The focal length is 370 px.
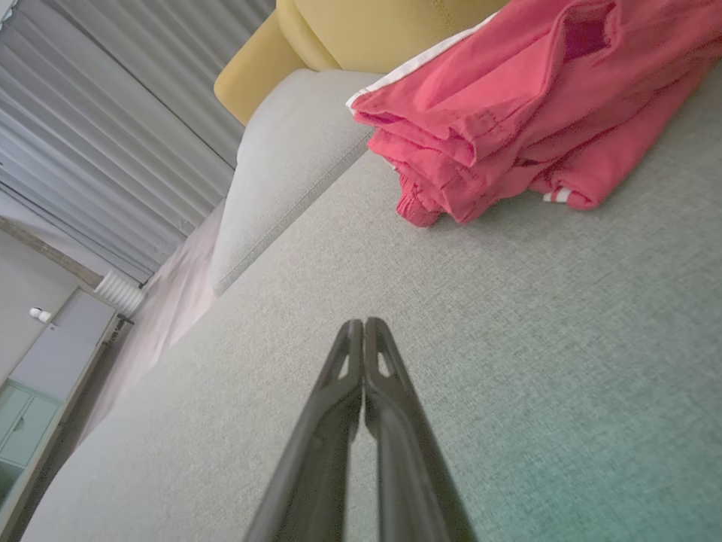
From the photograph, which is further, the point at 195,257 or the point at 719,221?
the point at 195,257

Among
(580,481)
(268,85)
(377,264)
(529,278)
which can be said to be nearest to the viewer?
(580,481)

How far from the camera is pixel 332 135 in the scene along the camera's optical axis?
68.5 centimetres

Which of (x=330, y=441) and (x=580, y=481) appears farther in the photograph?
(x=580, y=481)

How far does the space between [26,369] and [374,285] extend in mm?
2712

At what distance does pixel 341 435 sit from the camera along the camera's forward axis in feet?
0.22

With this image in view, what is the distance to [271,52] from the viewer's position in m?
2.57

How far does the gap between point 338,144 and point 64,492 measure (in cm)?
63.8

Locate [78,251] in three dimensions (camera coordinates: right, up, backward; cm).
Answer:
(-269.9, 19.2, -350.9)

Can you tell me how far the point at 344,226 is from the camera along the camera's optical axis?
12.62 inches

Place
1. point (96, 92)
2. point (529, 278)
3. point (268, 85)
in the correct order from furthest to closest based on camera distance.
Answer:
point (96, 92) → point (268, 85) → point (529, 278)

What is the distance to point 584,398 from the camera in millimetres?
129

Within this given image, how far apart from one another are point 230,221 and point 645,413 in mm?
806

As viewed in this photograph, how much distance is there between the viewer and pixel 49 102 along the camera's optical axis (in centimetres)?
309.7

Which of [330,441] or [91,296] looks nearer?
[330,441]

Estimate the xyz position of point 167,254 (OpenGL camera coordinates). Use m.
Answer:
(-2.044, 0.176, -3.921)

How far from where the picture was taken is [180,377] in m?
0.36

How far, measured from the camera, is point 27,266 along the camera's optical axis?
293.1 centimetres

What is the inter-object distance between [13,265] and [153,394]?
3499mm

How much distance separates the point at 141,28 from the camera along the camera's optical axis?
10.051ft

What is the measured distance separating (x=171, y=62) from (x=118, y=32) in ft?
1.37

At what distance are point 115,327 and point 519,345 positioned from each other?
366.5cm

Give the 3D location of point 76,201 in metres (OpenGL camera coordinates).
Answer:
(-2.665, 0.652, -3.465)
